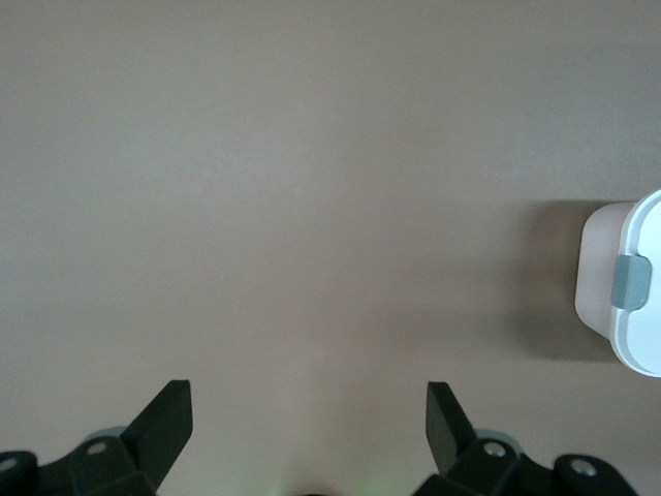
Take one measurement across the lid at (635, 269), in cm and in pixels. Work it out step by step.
Physical size ≈ 20.4 cm
Opposite edges: (635, 205), (635, 369)
Apparent size = 369 - 205 = 164 px
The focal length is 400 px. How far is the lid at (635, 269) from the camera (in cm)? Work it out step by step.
Depth = focal length * physical size / apparent size = 400 * 20.4 / 164 = 49.8 cm
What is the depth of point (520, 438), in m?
0.67
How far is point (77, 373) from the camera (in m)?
0.68
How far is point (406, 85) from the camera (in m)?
0.61
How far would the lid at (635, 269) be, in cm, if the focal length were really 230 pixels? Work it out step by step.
Depth = focal length * physical size / apparent size = 230 * 20.4 / 164 = 28.6 cm
